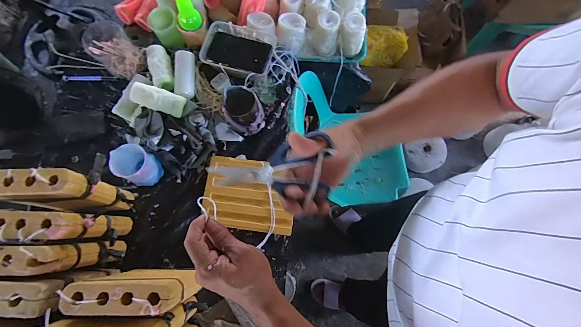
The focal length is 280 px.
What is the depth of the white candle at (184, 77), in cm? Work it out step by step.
Edge pixels: (184, 50), (184, 97)
Physical span across the line of sight ≈ 11.8 cm
Span in the image = 97 − 50 = 47 px
Distance = focal length × physical span ÷ span in the image = 280 × 11.8 ÷ 47 = 70.3 cm
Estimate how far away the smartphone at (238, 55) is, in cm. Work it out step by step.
Edge pixels: (209, 45), (268, 60)
Physical span across the line of sight ≈ 14.7 cm
Span in the image = √((268 − 209)² + (60 − 45)²) = 61 px
Distance = focal length × physical span ÷ span in the image = 280 × 14.7 ÷ 61 = 67.5 cm
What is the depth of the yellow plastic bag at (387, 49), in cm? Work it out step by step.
Edge pixels: (359, 64), (408, 36)
Physical span across the line of sight ≈ 25.4 cm
Span in the image = √((408 − 359)² + (64 − 36)²) = 56 px
Distance = focal length × physical span ÷ span in the image = 280 × 25.4 ÷ 56 = 127.0 cm
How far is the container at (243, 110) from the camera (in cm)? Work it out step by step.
Edge pixels: (244, 86), (244, 135)
Physical span across the line of sight ≈ 11.5 cm
Span in the image = 135 − 86 = 49 px
Distance = focal length × physical span ÷ span in the image = 280 × 11.5 ÷ 49 = 65.7 cm
